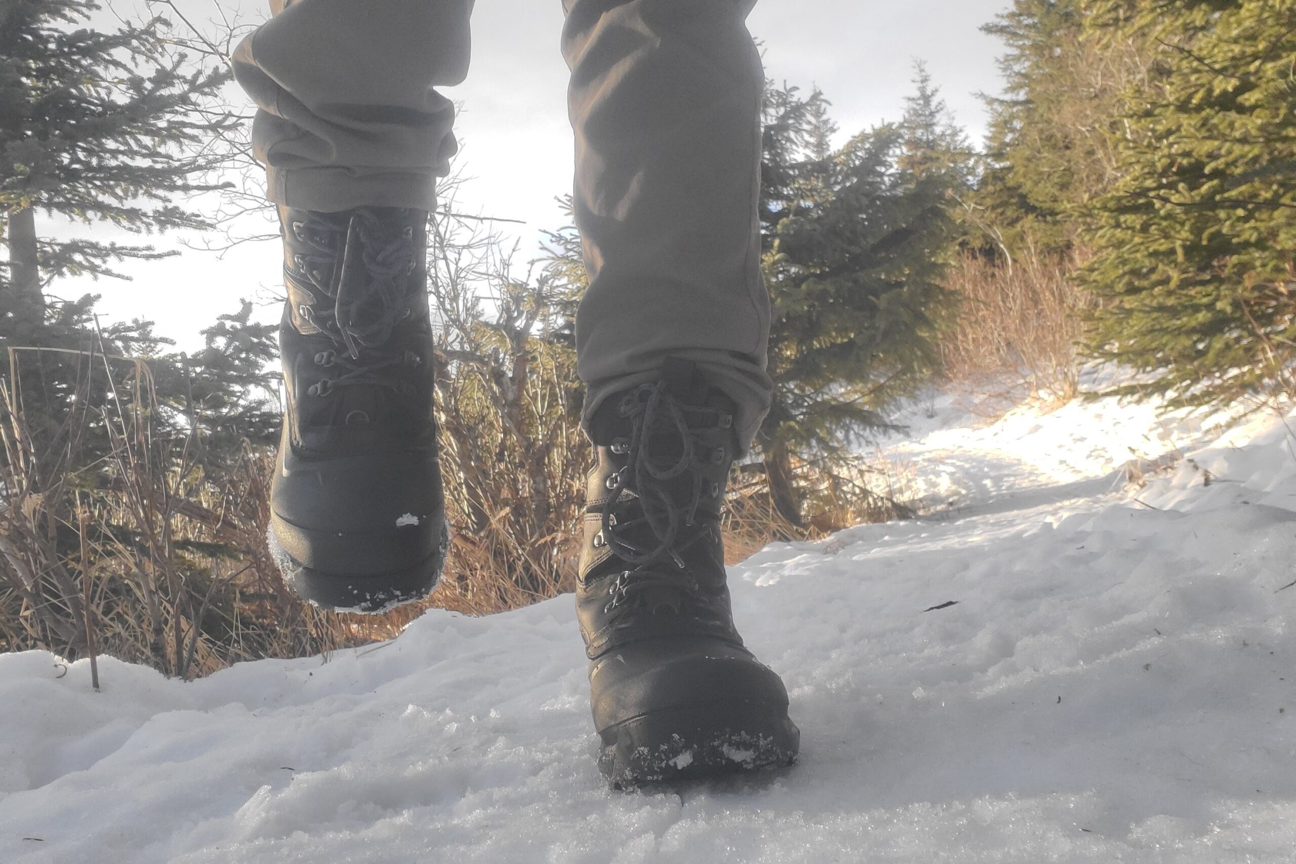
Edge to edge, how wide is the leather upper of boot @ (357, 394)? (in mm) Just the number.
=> 106
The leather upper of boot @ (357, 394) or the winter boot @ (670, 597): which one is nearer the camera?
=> winter boot
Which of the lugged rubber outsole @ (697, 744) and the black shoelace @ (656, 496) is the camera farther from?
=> black shoelace
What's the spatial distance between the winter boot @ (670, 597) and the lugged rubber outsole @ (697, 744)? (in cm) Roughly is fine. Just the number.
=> 11
